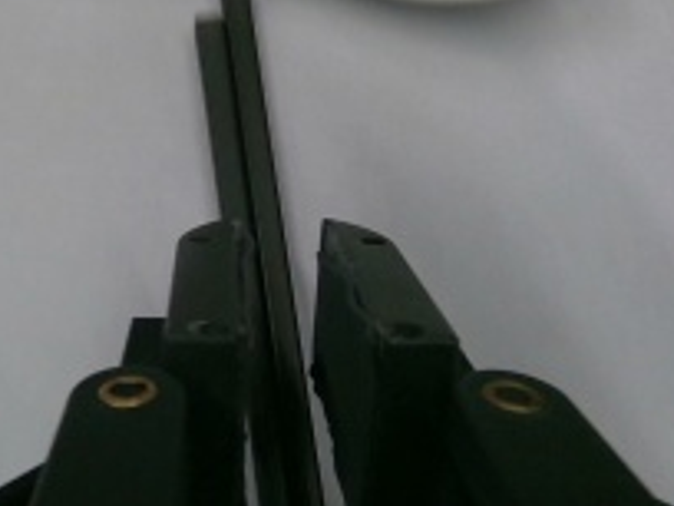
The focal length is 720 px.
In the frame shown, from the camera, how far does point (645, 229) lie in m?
0.15

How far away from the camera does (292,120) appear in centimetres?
14.5

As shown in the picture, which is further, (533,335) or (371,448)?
(533,335)

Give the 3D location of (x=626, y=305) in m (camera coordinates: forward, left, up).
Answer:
(0.142, -0.051, -0.009)

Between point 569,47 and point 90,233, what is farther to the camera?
point 569,47

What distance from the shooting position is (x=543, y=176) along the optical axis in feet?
0.49

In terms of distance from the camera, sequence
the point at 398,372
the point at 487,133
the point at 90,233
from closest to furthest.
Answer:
the point at 398,372
the point at 90,233
the point at 487,133

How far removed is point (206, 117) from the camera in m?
0.14

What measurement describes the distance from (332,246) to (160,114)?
2.54 inches

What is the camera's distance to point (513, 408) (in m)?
0.07

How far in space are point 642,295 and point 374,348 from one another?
8.6 centimetres

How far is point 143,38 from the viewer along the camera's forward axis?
0.482 ft

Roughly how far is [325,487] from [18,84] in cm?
9.9

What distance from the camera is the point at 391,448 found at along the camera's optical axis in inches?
2.98

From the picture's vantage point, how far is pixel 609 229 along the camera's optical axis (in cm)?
14.7

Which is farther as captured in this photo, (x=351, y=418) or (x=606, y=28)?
(x=606, y=28)

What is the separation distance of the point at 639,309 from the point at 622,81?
0.05m

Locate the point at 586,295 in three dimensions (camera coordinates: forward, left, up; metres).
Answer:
(0.141, -0.044, -0.008)

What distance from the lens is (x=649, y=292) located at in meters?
0.14

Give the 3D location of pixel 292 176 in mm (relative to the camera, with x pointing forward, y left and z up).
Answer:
(141, 9, 15)

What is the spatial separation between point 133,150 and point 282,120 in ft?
0.10

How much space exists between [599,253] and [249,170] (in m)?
0.07

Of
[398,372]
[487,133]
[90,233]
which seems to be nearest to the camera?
[398,372]
